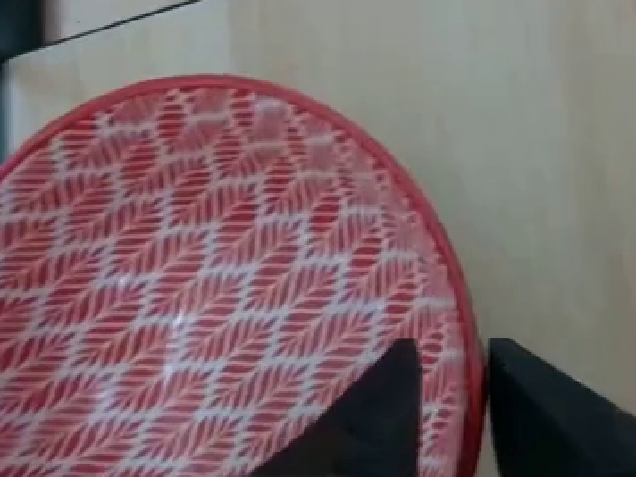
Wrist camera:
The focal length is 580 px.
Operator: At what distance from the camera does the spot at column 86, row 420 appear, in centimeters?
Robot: 14
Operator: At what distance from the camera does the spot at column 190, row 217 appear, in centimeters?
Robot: 15
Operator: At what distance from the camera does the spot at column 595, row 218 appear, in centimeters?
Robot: 17
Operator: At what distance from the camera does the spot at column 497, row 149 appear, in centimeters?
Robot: 18
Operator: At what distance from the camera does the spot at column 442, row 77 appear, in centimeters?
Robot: 19
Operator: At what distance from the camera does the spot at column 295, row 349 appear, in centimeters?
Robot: 14
